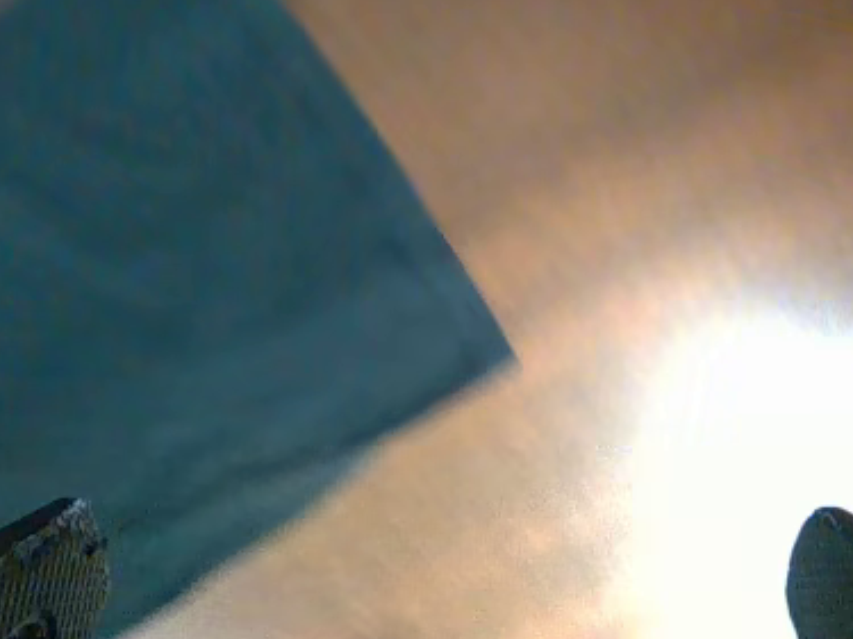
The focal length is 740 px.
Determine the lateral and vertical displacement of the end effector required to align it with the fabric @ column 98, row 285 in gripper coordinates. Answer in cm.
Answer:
Left 19.9 cm; down 11.1 cm
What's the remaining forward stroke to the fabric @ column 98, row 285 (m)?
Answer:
0.305 m
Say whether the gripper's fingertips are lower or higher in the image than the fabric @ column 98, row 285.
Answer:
Lower
